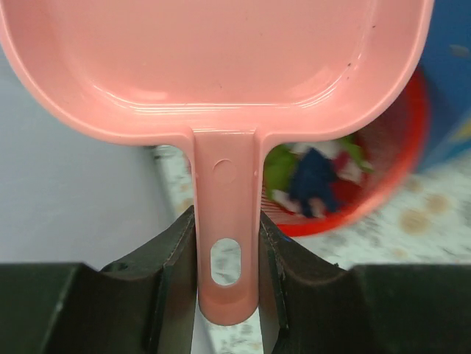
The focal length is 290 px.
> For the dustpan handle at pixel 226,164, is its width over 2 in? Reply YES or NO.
NO.
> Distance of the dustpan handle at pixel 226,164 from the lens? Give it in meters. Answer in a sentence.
From the viewpoint of this photo, the dustpan handle at pixel 226,164 is 0.108 m away.
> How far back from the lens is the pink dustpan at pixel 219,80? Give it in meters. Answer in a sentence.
The distance between the lens and the pink dustpan at pixel 219,80 is 0.119 m.
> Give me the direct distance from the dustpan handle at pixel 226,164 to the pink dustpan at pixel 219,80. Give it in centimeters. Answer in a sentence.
In the real scene, the dustpan handle at pixel 226,164 and the pink dustpan at pixel 219,80 are separated by 3.6 cm, point to point.
